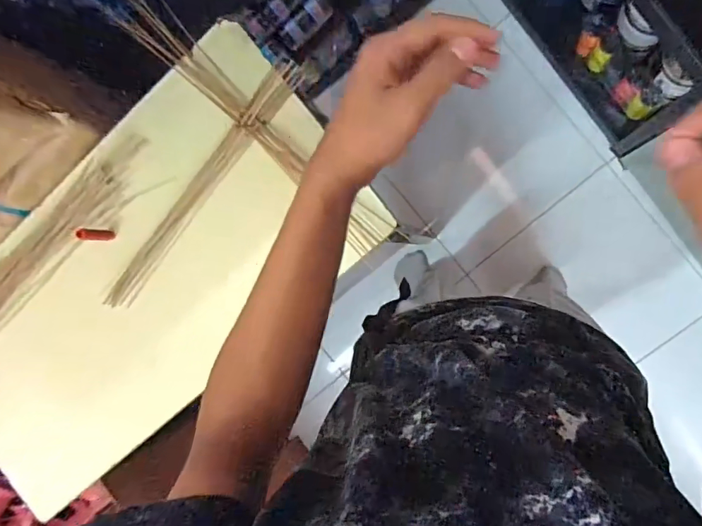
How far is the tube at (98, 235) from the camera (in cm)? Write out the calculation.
Endpoints: (75, 234), (116, 235)
Real span ~ 6.1 cm
Span in pixels = sqrt((116 - 75)**2 + (235 - 234)**2) = 41 px
Focal length ~ 460 px
Depth = focal length * real span / span in pixels = 460 * 6.1 / 41 = 68.4 cm
